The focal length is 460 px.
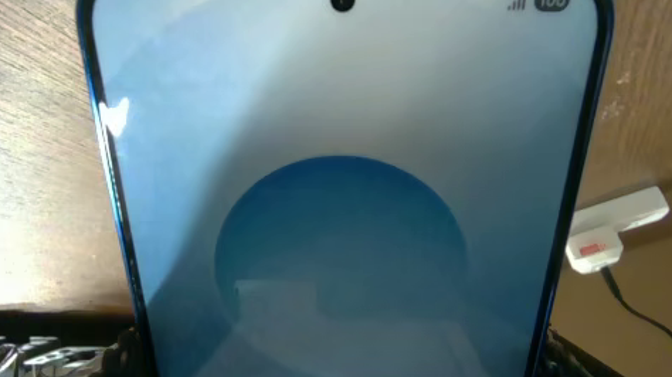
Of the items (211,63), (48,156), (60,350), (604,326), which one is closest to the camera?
(211,63)

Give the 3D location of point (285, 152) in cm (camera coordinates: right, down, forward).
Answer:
(-0.8, -0.6, 7.3)

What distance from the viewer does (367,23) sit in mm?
65

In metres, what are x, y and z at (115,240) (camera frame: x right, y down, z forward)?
(-0.141, 0.033, 0.297)

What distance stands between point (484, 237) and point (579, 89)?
2.8 cm

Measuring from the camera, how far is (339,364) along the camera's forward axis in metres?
0.09

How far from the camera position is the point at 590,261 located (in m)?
0.46

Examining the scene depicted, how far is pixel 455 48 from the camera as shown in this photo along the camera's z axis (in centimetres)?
6.6

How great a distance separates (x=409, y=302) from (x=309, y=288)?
0.02 metres

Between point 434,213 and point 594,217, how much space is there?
18.36 inches

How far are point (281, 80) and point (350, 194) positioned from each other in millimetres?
21

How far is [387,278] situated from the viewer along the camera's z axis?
8.1 centimetres

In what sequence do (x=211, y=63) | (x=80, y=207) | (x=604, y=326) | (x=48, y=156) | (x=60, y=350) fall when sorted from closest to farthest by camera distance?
(x=211, y=63), (x=48, y=156), (x=80, y=207), (x=60, y=350), (x=604, y=326)

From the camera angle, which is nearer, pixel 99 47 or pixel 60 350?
pixel 99 47

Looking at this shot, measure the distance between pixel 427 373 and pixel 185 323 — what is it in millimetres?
47

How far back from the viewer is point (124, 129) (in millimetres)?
72

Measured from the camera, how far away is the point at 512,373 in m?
0.09

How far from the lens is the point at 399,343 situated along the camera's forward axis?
8.6 centimetres

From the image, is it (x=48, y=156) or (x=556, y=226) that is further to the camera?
(x=48, y=156)

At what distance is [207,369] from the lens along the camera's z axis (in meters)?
0.09

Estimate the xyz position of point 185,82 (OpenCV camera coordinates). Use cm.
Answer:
(-2.3, -1.6, 7.0)

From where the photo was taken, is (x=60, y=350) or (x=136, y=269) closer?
(x=136, y=269)
